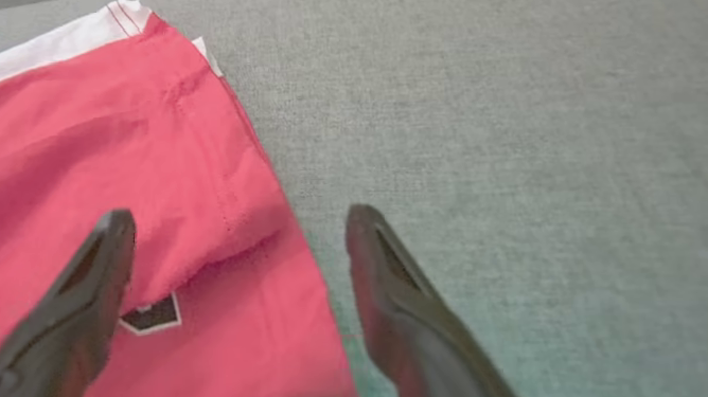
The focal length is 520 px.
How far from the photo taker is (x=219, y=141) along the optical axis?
6.50 inches

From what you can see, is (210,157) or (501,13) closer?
(210,157)

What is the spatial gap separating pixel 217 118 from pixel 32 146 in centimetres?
6.3

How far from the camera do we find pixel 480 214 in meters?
0.165

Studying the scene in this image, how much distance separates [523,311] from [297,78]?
4.43 inches

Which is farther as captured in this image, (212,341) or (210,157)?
(210,157)

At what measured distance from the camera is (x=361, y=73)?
0.203 meters

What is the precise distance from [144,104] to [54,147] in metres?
0.036

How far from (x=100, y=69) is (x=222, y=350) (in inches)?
4.92

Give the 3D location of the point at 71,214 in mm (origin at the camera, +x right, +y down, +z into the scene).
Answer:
(-86, 5, 147)

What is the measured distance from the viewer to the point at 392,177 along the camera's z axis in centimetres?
17.3

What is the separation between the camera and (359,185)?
6.72 inches

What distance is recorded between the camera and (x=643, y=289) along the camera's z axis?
0.154 m

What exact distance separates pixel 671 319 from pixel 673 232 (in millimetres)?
26

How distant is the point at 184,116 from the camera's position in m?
0.176

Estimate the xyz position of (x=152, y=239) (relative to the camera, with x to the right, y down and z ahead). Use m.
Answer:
(-0.057, 0.012, 0.141)

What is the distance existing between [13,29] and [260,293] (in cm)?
22.3

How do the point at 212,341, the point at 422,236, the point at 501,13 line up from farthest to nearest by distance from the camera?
the point at 501,13 → the point at 422,236 → the point at 212,341

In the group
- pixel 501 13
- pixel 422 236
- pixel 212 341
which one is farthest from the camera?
pixel 501 13

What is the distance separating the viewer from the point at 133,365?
0.427 ft

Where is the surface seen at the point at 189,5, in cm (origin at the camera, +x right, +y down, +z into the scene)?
(-7.9, -9.5, 24.3)

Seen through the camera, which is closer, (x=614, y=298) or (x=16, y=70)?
(x=614, y=298)

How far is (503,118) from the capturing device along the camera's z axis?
7.39 inches
